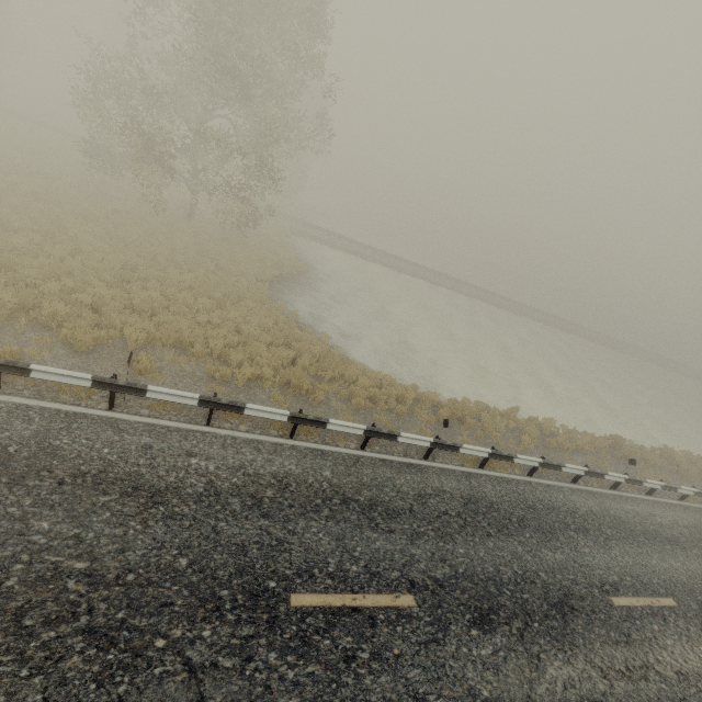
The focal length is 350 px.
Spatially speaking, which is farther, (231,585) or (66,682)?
(231,585)

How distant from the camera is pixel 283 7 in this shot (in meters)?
16.9

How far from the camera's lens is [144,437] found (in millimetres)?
7137

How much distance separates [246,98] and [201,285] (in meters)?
9.18

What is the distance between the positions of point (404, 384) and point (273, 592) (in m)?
9.28

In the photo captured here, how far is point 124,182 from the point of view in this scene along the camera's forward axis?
1004 inches

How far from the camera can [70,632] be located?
166 inches

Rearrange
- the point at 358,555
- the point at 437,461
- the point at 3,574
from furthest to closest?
the point at 437,461, the point at 358,555, the point at 3,574

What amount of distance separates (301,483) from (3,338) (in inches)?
309

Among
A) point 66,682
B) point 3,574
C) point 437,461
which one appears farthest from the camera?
point 437,461

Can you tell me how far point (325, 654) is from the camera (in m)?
4.98

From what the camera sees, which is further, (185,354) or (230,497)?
(185,354)

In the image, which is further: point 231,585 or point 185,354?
point 185,354

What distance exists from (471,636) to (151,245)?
19022mm

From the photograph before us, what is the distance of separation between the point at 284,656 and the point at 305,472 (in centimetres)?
342

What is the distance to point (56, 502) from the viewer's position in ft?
17.7

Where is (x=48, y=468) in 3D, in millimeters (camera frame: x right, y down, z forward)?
(-5024, 1961, 5836)

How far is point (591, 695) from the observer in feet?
19.3

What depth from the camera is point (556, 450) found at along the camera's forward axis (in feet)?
46.2

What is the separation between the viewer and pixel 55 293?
35.7 ft

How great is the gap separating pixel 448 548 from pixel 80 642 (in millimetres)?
6228

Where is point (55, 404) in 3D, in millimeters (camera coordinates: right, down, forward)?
(-5968, 1074, 7086)
